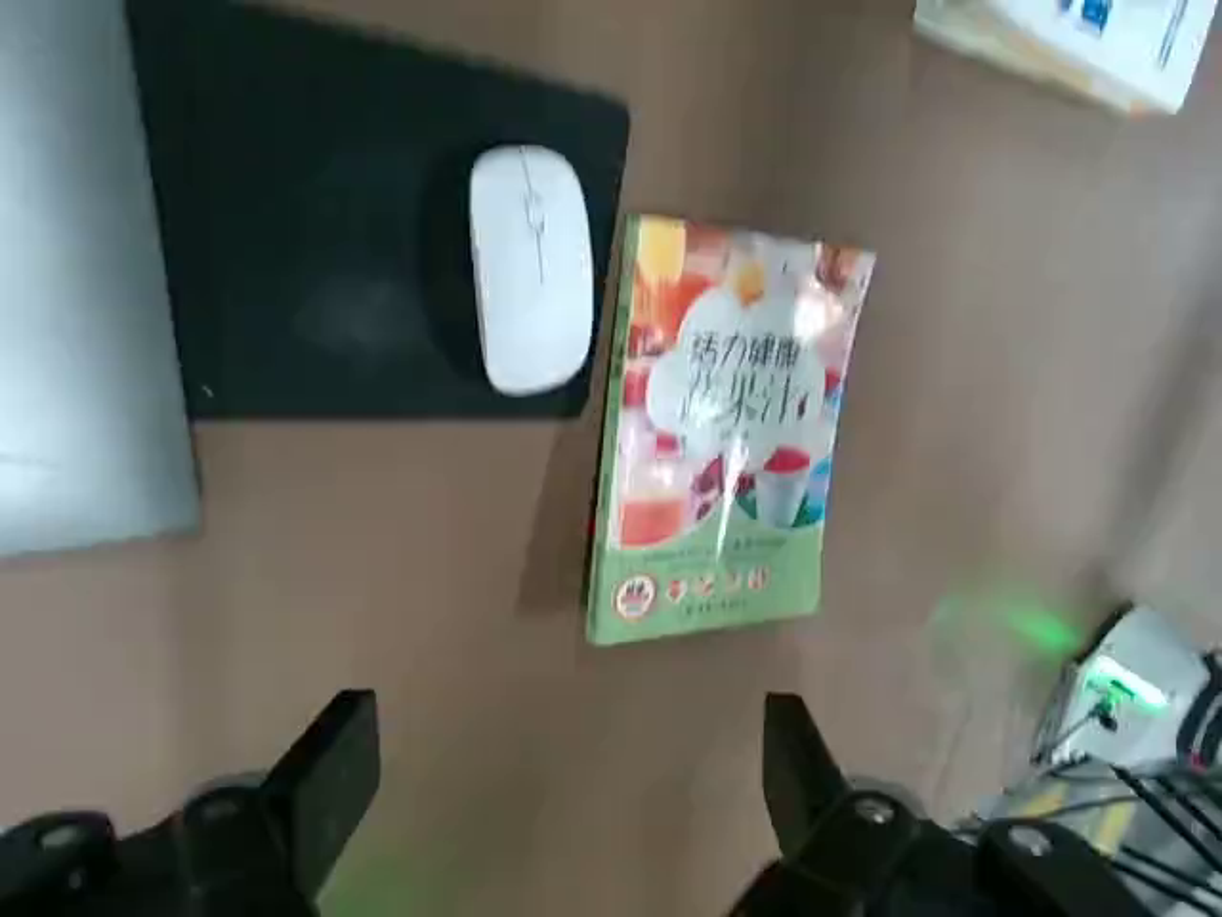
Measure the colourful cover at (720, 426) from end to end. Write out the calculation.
Real span ~ 24.1 cm
Opposite edges: (688, 631), (752, 233)
Span in the image = sqrt((752 - 688)**2 + (631 - 233)**2) = 403 px
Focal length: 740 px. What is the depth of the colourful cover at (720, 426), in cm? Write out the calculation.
Distance = focal length * real span / span in the image = 740 * 24.1 / 403 = 44.3 cm
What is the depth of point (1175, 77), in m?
0.493
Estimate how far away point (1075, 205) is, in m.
0.573
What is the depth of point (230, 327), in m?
0.304
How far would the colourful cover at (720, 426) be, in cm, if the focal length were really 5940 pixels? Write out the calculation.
Distance = focal length * real span / span in the image = 5940 * 24.1 / 403 = 355.2 cm
